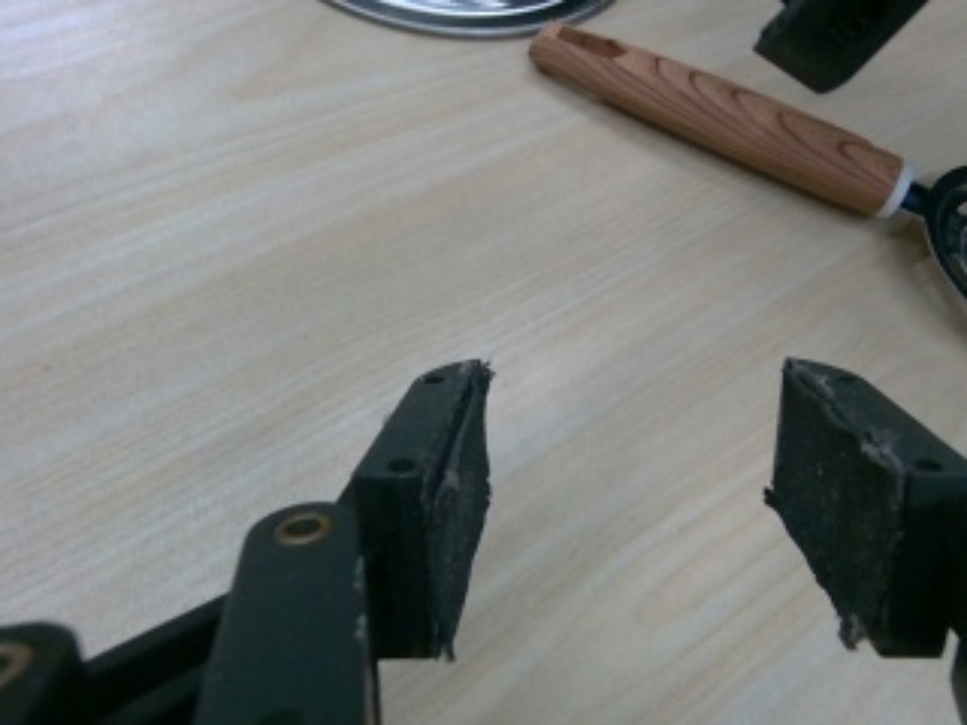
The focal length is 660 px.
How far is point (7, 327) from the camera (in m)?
0.15
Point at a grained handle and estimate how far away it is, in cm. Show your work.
Position in the image: (723, 116)
Opposite edges: (537, 37), (901, 193)
Size in pixels = √((901 - 537)² + (193 - 37)²) = 396 px
True size ≈ 12.5 cm
Depth = focal length · true size / size in pixels = 660 · 12.5 / 396 = 20.8 cm
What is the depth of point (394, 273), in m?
0.17
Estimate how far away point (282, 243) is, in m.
0.17
